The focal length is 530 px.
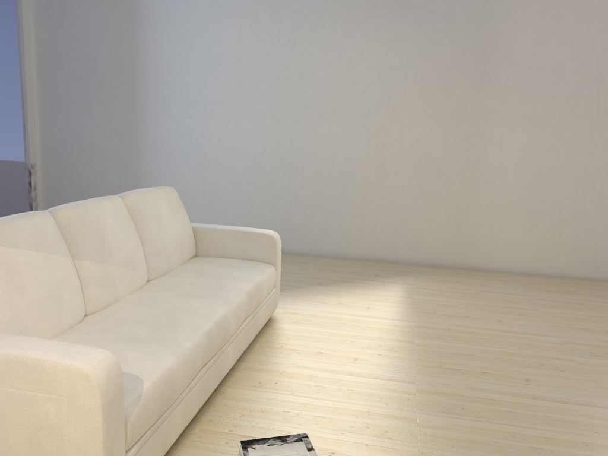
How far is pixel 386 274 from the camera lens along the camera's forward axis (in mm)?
4710

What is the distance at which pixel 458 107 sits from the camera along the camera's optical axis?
478cm

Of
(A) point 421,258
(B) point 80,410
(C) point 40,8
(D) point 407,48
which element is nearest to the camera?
(B) point 80,410

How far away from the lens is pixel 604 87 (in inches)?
178

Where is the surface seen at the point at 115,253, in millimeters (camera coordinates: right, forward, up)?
(-926, 2586, -124)

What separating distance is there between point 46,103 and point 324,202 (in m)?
3.14

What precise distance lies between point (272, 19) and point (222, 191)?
67.9 inches

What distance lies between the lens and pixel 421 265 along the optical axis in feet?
16.6

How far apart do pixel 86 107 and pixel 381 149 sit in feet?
10.2

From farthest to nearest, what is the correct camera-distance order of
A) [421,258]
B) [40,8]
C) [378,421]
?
[40,8]
[421,258]
[378,421]

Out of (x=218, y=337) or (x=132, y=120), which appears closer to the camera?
(x=218, y=337)

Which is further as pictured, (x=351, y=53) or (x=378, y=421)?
(x=351, y=53)

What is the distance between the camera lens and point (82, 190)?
18.6 ft

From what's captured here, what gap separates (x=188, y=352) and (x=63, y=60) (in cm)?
451

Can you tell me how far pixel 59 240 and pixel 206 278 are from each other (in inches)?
36.2

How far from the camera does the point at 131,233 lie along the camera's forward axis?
2.78 metres

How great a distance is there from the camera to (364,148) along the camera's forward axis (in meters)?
5.01

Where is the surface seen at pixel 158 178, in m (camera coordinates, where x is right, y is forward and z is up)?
(-1.51, 5.48, 0.52)

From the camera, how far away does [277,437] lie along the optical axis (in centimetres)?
188

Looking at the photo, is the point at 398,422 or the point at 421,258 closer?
the point at 398,422

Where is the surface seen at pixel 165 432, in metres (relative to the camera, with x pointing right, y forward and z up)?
(-0.51, 1.93, -0.75)

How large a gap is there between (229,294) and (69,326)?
823 millimetres

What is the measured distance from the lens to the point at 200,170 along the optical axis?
537 centimetres
